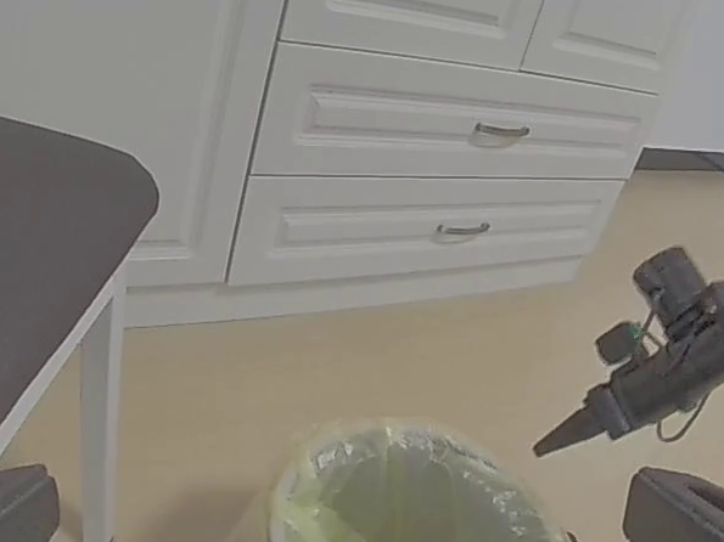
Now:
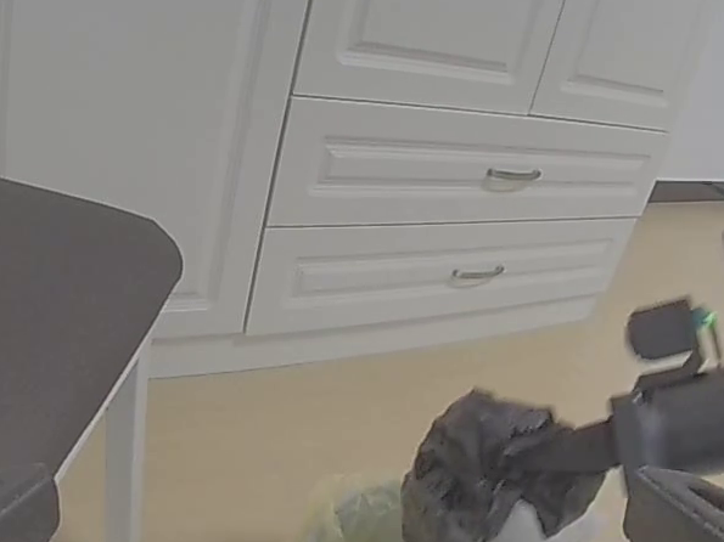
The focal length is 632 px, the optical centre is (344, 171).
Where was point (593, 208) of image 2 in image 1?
[580, 169]
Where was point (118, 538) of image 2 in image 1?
[93, 485]
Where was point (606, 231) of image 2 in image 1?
[593, 193]
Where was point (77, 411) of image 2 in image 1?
[44, 339]
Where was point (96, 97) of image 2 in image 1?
[80, 38]
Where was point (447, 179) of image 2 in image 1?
[434, 132]
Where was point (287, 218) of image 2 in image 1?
[272, 166]
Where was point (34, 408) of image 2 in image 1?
[0, 335]
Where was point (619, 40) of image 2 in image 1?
[613, 0]
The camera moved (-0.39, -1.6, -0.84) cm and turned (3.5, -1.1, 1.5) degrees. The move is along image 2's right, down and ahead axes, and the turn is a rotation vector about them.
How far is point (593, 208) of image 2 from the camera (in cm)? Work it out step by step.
Match in image 1: (580, 169)
Lens distortion: too large to triangulate
Depth by eye ≈ 113.6 cm
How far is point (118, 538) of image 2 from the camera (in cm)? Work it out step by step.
Match in image 1: (93, 485)
Lens distortion: too large to triangulate
Depth by eye ≈ 50.1 cm
